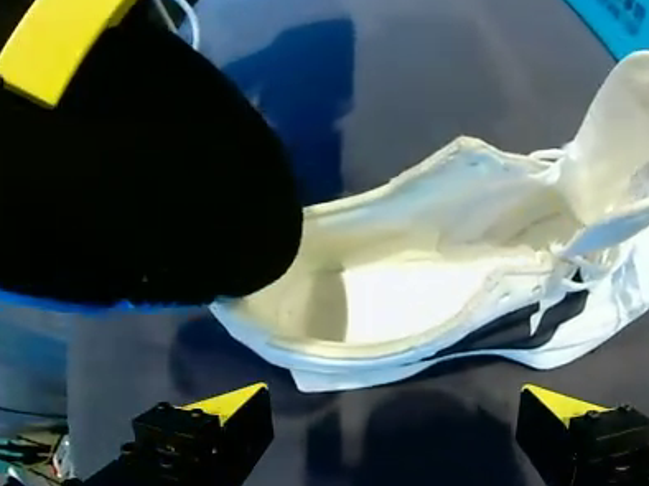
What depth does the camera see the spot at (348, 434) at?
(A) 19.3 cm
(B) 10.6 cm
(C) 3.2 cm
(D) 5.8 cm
(A)
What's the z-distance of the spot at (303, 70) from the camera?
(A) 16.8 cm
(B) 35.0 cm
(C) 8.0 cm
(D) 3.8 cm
(B)
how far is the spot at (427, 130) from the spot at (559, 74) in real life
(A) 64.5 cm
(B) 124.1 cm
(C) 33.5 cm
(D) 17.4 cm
(D)
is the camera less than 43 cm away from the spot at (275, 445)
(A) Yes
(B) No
(A)
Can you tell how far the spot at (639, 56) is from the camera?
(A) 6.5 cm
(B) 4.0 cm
(A)
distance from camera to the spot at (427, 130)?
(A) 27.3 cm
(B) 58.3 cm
(A)
